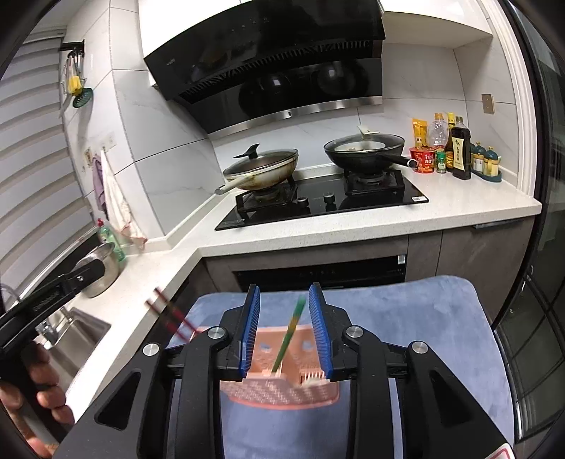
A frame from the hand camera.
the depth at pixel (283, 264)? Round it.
It's roughly 69 cm from the lens.
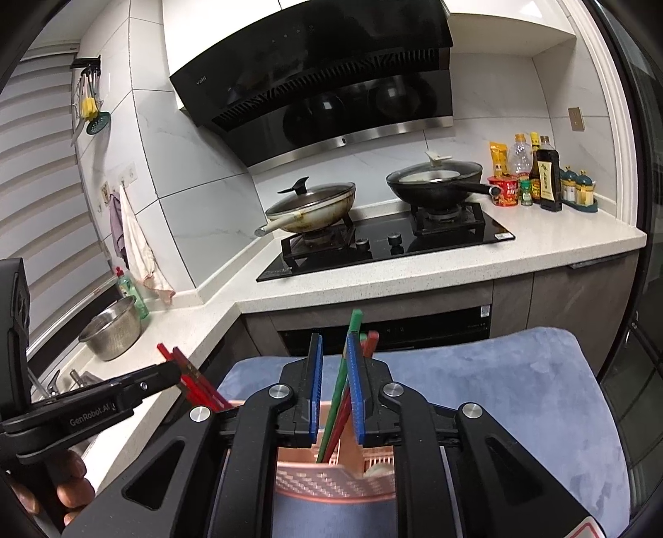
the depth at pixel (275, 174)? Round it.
It's roughly 109 cm from the lens.
